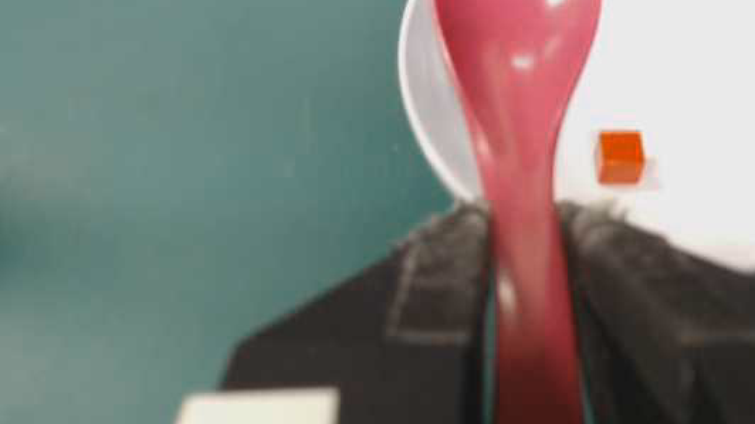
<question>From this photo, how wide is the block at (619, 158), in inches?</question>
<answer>Roughly 0.7 in.</answer>
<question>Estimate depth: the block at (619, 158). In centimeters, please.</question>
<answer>Roughly 32.3 cm.</answer>
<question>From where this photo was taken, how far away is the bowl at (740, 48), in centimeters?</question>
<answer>Roughly 34.1 cm.</answer>
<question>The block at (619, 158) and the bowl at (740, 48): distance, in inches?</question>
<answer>Roughly 2.6 in.</answer>
